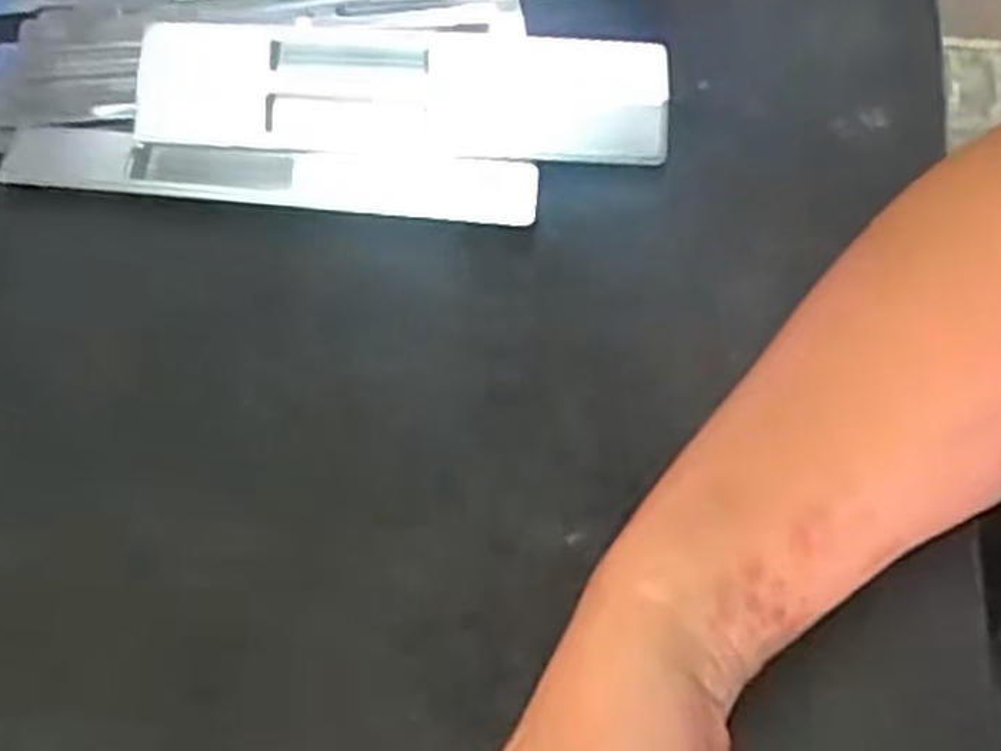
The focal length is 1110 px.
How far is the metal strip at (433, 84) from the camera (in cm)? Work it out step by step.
Edge pixels: (137, 81), (667, 104)
Real span ≈ 21.5 cm
Apparent span = √((667 − 137)² + (104 − 81)²) = 530 px
Distance from the camera = focal length × real span ÷ apparent span = 1110 × 21.5 ÷ 530 = 45.0 cm
